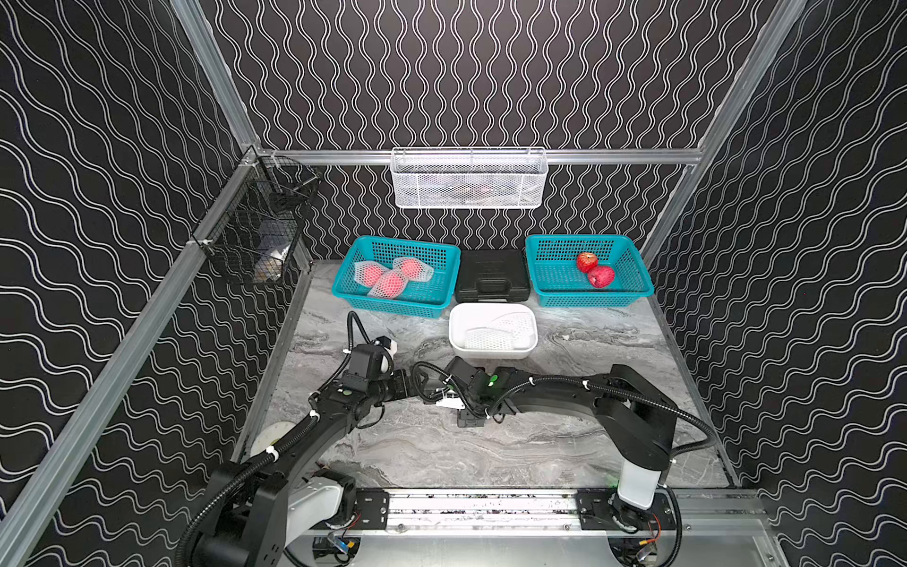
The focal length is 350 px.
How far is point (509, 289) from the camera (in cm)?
108.5
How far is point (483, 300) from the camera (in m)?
1.117
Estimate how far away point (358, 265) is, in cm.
111.4
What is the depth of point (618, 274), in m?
1.170
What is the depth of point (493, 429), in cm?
87.2
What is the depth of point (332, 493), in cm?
62.1
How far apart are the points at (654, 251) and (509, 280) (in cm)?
52.1
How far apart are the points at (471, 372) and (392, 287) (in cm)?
47.3
